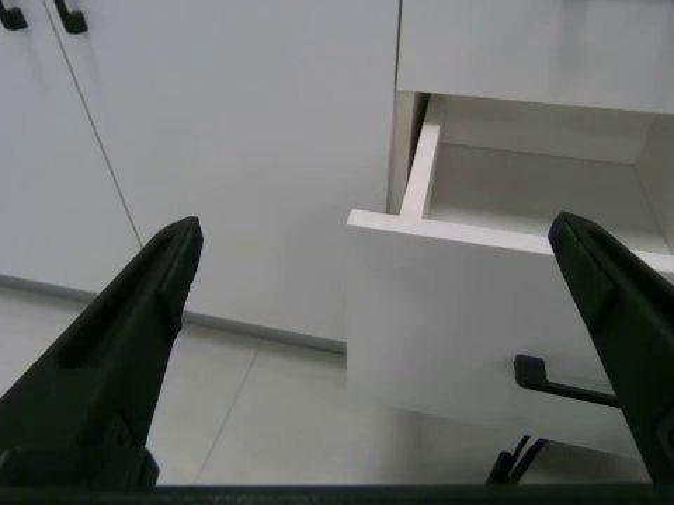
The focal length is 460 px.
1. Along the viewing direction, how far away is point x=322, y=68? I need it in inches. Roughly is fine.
Point x=322, y=68 sits about 19 inches away.
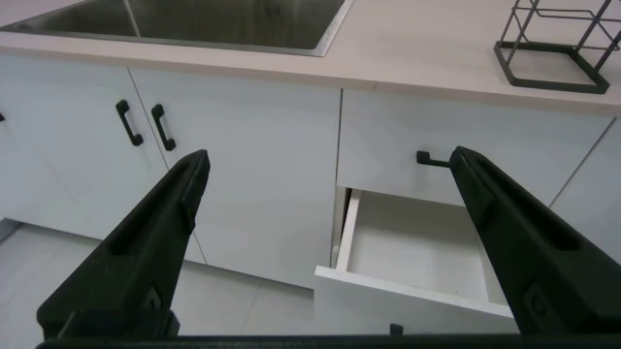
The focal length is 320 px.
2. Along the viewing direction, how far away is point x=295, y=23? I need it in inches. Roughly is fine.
Point x=295, y=23 sits about 33 inches away.
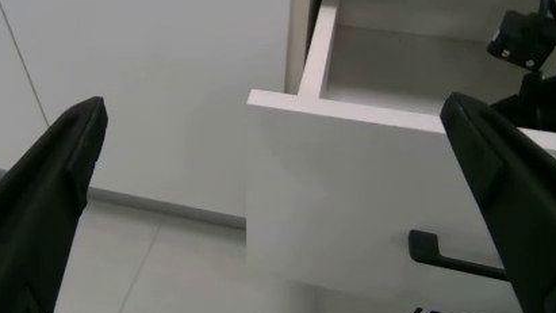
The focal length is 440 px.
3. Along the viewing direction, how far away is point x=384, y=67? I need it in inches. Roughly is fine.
Point x=384, y=67 sits about 26 inches away.
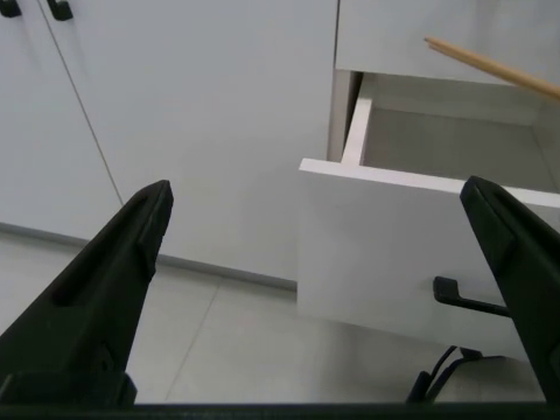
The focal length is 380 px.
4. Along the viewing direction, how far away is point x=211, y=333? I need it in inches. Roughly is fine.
Point x=211, y=333 sits about 30 inches away.
